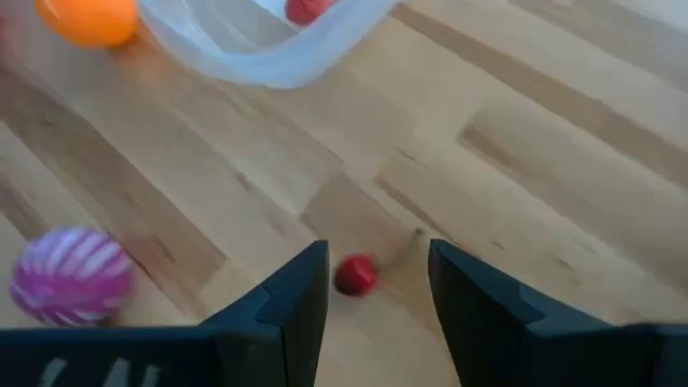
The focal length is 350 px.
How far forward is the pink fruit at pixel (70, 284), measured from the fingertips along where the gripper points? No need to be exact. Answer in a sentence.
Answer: I'd say 57 mm.
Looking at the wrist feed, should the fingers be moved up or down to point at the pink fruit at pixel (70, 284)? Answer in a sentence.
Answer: Camera frame says down.
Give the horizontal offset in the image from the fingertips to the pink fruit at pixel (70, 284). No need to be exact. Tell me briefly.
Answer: Approximately 158 mm to the left.
